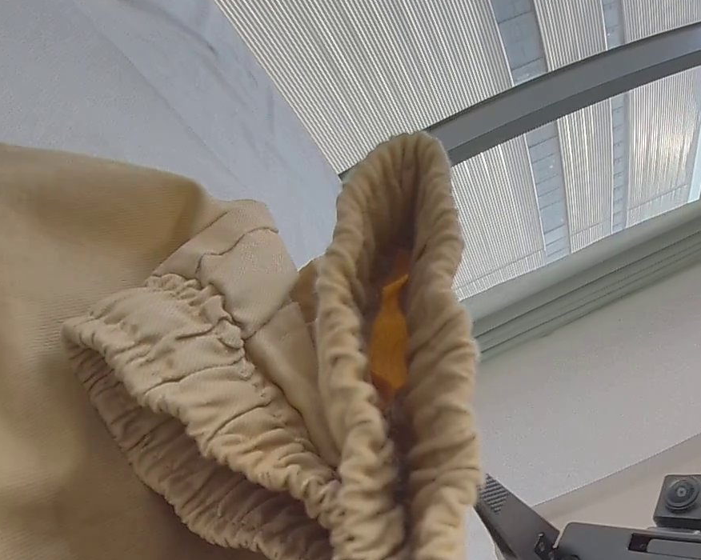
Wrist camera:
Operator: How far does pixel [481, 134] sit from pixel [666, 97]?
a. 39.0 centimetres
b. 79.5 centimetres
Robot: b
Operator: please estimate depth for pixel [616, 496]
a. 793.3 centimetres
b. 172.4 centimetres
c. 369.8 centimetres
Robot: b
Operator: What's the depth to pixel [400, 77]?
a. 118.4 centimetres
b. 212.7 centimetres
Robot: a
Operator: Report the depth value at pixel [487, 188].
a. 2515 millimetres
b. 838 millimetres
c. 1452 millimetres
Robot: c
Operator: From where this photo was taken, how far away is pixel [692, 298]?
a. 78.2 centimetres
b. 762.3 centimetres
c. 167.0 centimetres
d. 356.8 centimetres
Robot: c
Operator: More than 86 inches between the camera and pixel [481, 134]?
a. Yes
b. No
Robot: b
